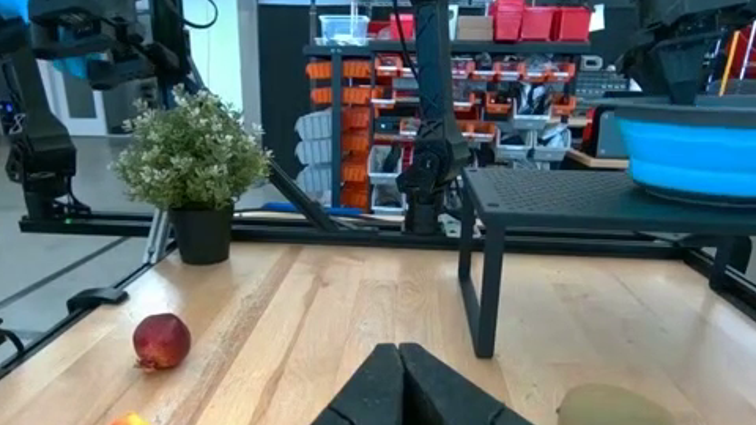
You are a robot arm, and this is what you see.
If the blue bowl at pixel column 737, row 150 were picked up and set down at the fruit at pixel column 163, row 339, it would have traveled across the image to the left.
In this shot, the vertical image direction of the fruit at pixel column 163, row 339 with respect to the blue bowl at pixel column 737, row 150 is down.
